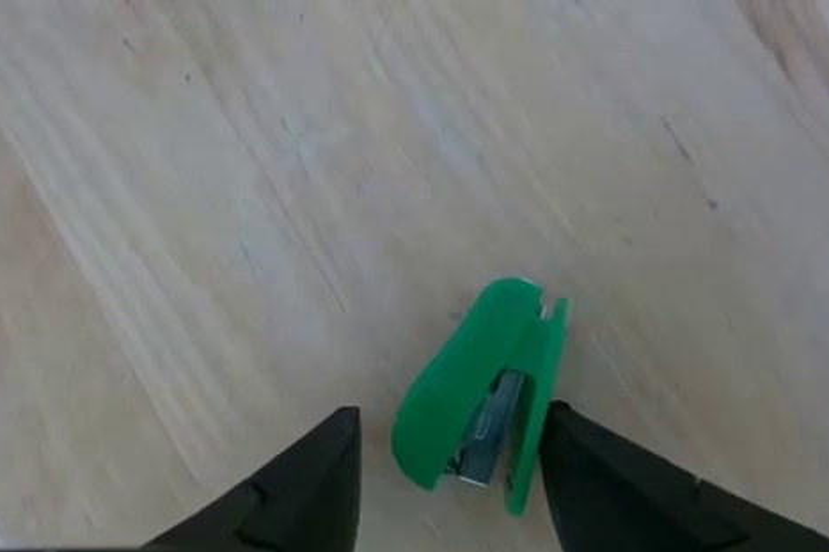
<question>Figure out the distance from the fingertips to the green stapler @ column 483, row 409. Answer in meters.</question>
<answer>The green stapler @ column 483, row 409 is 0.016 meters away.</answer>
